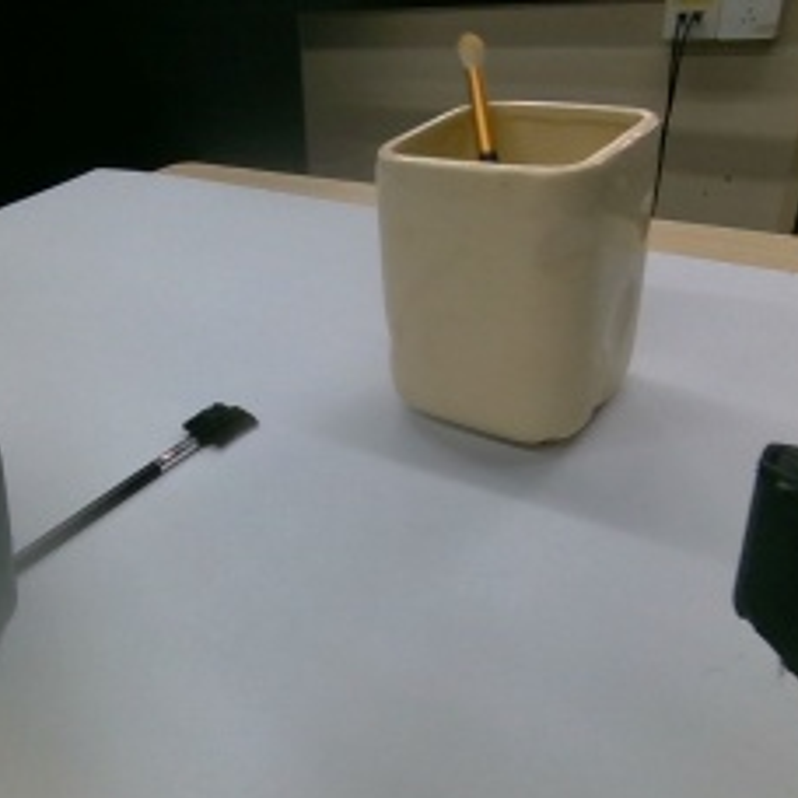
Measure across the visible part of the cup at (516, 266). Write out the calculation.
Actual size ≈ 13.6 cm
Edge pixels: (516, 103), (516, 439)
Size in the image = 439 − 103 = 336 px
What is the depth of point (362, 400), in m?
0.340
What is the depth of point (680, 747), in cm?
19.0
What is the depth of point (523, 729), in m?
0.200
